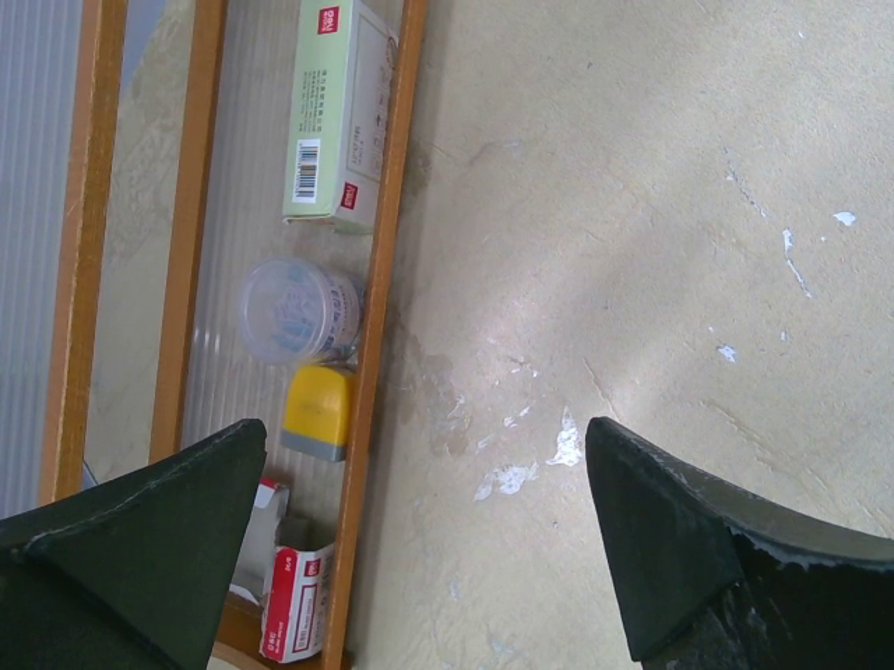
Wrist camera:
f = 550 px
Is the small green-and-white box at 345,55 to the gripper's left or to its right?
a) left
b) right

a) left

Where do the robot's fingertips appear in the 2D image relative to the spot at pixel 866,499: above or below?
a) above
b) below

a) above

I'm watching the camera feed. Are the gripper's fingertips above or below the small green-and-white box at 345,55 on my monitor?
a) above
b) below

b) below

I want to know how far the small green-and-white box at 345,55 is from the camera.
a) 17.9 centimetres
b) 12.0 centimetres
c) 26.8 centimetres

c) 26.8 centimetres

